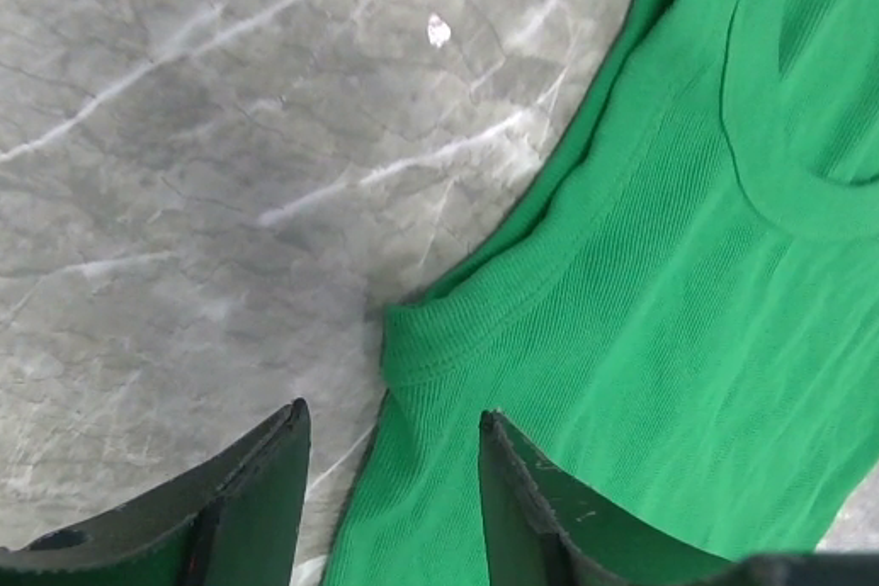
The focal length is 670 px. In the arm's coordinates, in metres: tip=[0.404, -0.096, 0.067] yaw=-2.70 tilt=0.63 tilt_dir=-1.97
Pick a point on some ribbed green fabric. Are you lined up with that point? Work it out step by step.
Ribbed green fabric: pixel (699, 318)
Going straight down, the gripper lands at: (309, 328)
Offset right in the image ≈ 0.159 m
Offset up in the image ≈ -0.028 m
Image right, in the arm's axes = (cos(yaw), sin(yaw)) = (cos(-2.70), sin(-2.70)) = (-0.904, -0.427)
Image up, in the arm's axes = (-sin(yaw), cos(yaw)) = (0.427, -0.904)
Move = offset right · image right + offset up · image up = 0.159 · (-0.904, -0.427) + (-0.028) · (0.427, -0.904) = (-0.156, -0.043) m
Target = tip + move = (0.404, -0.096) + (-0.156, -0.043) = (0.248, -0.139) m
Distance to move = √((-0.156)² + (-0.043)²) = 0.162 m
Lined up (within 0.02 m)? 0.162 ≥ 0.02, so no
